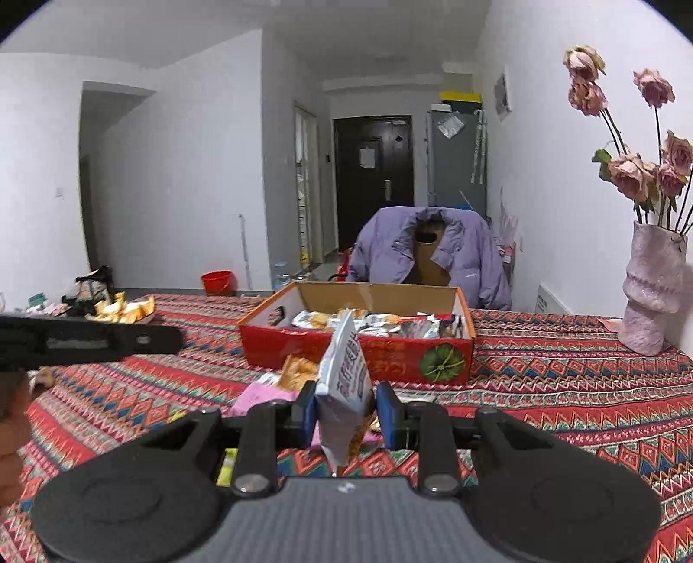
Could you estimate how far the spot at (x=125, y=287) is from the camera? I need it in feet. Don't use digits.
Twelve feet.

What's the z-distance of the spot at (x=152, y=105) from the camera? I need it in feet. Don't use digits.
Eight feet.

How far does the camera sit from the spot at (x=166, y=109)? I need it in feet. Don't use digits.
Eight feet.

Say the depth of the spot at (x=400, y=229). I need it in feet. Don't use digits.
Four feet.

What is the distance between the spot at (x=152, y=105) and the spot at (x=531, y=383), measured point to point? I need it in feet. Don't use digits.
Thirteen feet.

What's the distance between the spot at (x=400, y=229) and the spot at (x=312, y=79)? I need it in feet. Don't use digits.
Twelve feet.

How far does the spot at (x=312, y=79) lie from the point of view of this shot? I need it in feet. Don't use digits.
Eleven feet.

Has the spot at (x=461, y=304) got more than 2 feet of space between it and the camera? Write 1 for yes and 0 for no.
0

